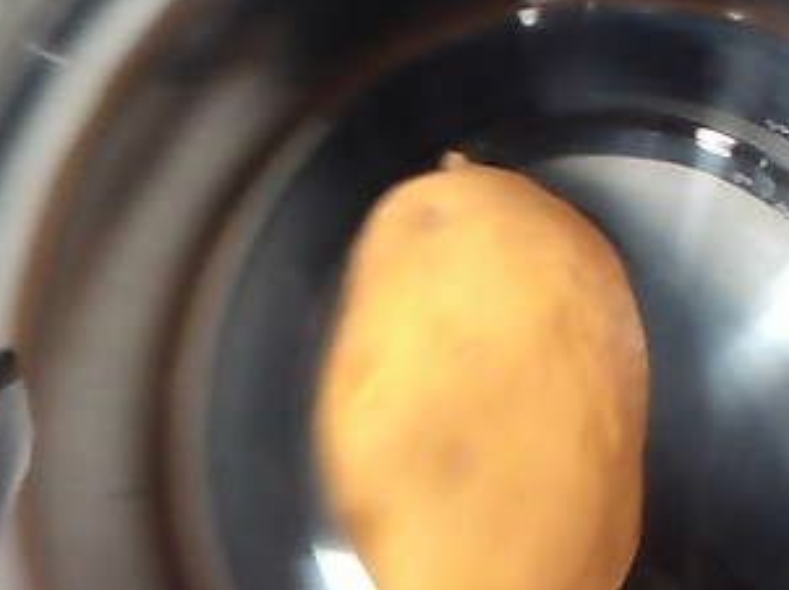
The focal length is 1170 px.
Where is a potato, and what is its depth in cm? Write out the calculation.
Position in the image: (482, 405)
Edge pixels: (317, 408), (643, 425)
Span in pixels = √((643 - 317)² + (425 - 408)²) = 326 px
Actual span ≈ 5.7 cm
Depth = focal length × actual span / span in pixels = 1170 × 5.7 / 326 = 20.5 cm
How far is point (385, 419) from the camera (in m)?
0.197
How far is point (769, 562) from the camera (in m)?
0.249
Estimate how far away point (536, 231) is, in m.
0.211
